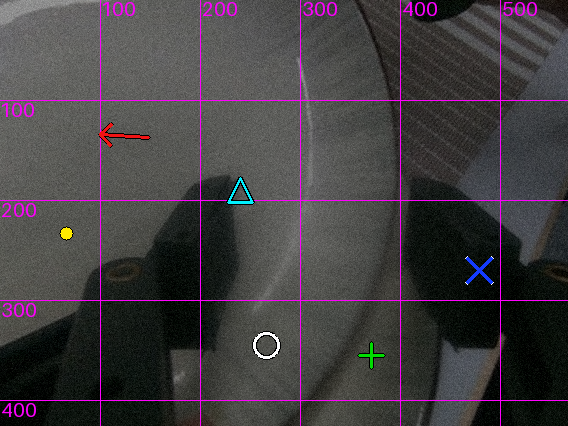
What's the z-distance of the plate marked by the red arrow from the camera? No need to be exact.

15 cm

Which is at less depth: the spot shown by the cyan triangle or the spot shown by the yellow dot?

the spot shown by the yellow dot

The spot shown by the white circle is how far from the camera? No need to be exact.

12 cm

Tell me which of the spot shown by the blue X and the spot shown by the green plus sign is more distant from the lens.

the spot shown by the green plus sign

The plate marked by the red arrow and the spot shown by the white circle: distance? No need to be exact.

10 cm

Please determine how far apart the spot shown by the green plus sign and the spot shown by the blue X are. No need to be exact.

5 cm

